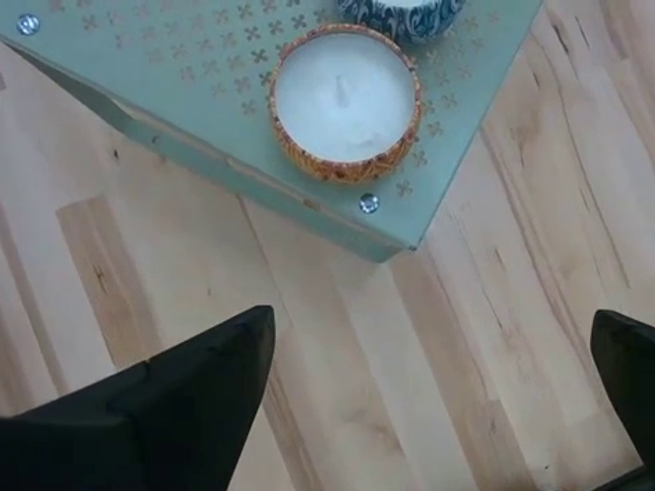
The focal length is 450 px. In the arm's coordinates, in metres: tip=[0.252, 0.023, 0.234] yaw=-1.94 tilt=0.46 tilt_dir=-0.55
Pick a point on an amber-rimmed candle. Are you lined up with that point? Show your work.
Amber-rimmed candle: pixel (345, 84)
Where the gripper would land: (379, 301)
Gap right in the image ≈ -0.024 m
Gap up in the image ≈ 0.090 m
Image right, in the arm's axes = (cos(yaw), sin(yaw)) = (cos(-1.94), sin(-1.94)) = (-0.361, -0.933)
Image up, in the arm's axes = (-sin(yaw), cos(yaw)) = (0.933, -0.361)
Move = gap right * image right + gap up * image up = -0.024 * (-0.361, -0.933) + 0.090 * (0.933, -0.361) = (0.093, -0.010) m
New position = tip + move = (0.252, 0.023) + (0.093, -0.010) = (0.345, 0.013) m
Distance to move = sqrt(0.093^2 + (-0.010)^2) = 0.094 m
Lined up (within 0.02 m)? 0.094 >= 0.02, so no
